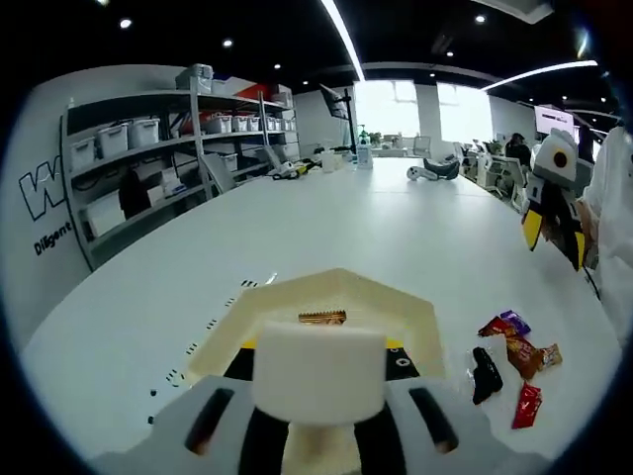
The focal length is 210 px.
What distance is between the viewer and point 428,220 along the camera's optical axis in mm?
410

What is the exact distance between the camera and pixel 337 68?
3640 millimetres

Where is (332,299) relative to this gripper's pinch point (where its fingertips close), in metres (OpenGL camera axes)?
(0.016, -0.019, -0.101)

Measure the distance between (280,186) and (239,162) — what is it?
2.586 m

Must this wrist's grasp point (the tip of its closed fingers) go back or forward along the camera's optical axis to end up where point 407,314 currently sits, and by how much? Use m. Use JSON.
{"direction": "forward", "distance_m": 0.051}

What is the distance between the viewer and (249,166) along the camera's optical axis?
2955mm

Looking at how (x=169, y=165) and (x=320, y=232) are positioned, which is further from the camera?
(x=169, y=165)

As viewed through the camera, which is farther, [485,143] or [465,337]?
[485,143]

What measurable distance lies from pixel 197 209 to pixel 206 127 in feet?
7.003

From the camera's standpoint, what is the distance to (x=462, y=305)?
19.2 centimetres

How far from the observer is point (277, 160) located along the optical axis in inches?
84.53

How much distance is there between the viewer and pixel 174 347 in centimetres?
17.1

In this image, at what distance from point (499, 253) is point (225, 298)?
44.2cm

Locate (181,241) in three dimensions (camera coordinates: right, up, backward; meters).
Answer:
(-0.361, -0.013, -0.456)

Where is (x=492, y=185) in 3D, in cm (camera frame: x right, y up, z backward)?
(318.8, 95.8, -282.7)

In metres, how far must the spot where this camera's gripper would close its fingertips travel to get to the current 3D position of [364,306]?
0.098

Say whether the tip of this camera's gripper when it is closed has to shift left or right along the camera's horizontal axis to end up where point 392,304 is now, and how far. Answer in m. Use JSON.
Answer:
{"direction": "right", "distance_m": 0.072}

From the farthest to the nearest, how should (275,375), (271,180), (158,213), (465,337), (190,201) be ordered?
(190,201) → (158,213) → (271,180) → (465,337) → (275,375)

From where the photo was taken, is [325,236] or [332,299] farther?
[325,236]

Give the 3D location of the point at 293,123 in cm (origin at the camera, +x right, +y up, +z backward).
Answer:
(-58.9, 243.2, -397.6)

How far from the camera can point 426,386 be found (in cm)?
5.1

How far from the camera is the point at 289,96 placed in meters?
3.831

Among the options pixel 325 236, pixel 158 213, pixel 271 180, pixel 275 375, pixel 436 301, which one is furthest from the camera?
pixel 158 213

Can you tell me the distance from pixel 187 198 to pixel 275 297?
2.464 metres

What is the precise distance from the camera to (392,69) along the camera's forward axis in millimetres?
3624

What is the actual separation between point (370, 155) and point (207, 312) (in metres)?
1.104

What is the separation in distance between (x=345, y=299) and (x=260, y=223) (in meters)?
0.348
